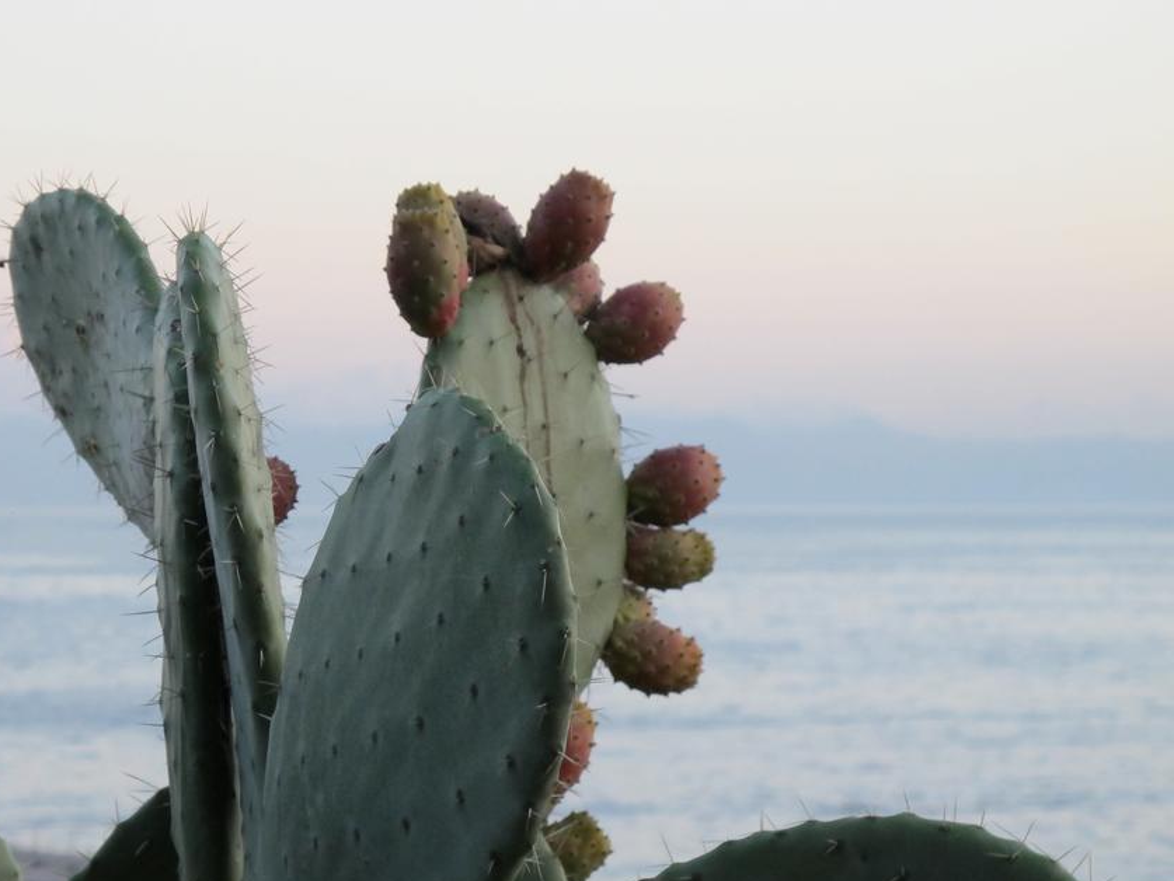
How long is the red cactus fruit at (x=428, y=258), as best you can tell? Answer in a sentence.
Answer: The longest side of the red cactus fruit at (x=428, y=258) is approximately 0.3 feet.
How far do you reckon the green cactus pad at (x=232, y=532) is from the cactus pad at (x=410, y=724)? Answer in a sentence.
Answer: The distance from the green cactus pad at (x=232, y=532) to the cactus pad at (x=410, y=724) is 0.5 feet.
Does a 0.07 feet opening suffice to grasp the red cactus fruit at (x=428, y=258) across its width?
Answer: no
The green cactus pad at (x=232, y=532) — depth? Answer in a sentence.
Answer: In camera coordinates, the green cactus pad at (x=232, y=532) has a depth of 4.7 feet.
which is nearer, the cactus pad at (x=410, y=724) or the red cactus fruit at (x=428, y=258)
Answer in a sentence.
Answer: In the depth comparison of the cactus pad at (x=410, y=724) and the red cactus fruit at (x=428, y=258), the closer one is the cactus pad.
